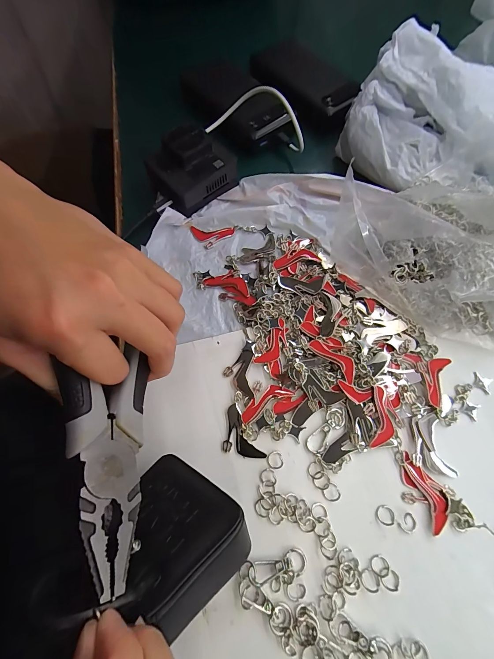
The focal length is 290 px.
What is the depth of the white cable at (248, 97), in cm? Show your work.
Endpoints: (206, 128), (304, 148)
Actual span ≈ 10.4 cm
Span in pixels = √((304 - 206)² + (148 - 128)²) = 100 px
Depth = focal length · actual span / span in pixels = 290 · 10.4 / 100 = 30.2 cm
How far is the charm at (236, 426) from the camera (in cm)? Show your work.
Endpoints: (231, 404), (265, 458)
Actual span ≈ 5.0 cm
Span in pixels = √((265 - 231)² + (458 - 404)²) = 64 px
Depth = focal length · actual span / span in pixels = 290 · 5.0 / 64 = 22.7 cm
